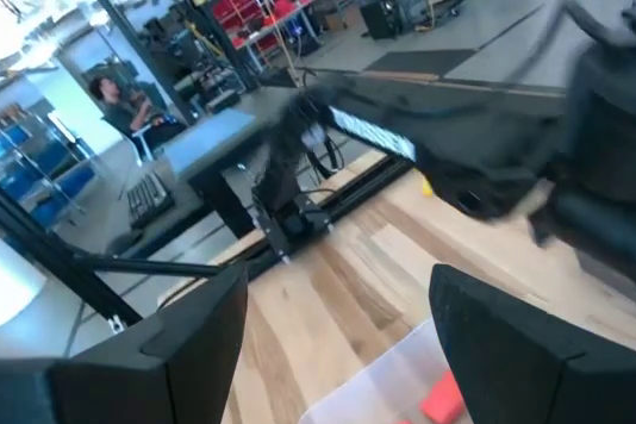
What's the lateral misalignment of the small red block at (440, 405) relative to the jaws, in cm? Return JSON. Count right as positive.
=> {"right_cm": 12.7}
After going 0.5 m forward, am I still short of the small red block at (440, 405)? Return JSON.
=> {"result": false}
